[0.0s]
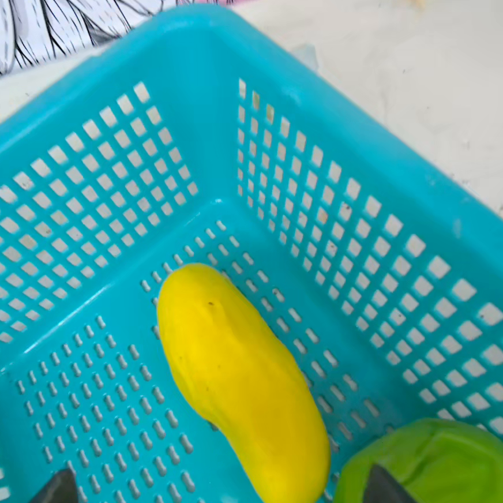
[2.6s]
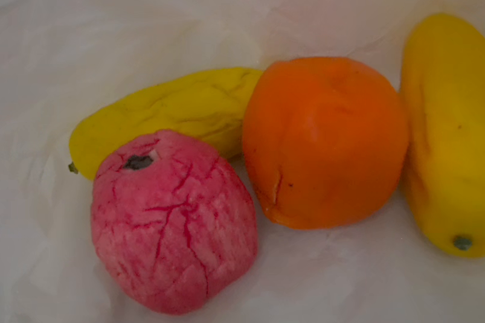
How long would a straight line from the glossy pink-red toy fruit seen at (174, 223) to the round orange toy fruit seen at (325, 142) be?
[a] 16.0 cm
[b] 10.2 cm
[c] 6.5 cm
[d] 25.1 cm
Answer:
c
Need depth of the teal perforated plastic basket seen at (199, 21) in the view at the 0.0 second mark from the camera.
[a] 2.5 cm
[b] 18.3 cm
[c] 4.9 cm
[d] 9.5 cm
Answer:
b
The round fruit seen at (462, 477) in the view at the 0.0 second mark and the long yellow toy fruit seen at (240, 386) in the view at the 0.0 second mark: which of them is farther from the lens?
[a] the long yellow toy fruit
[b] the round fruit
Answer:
a
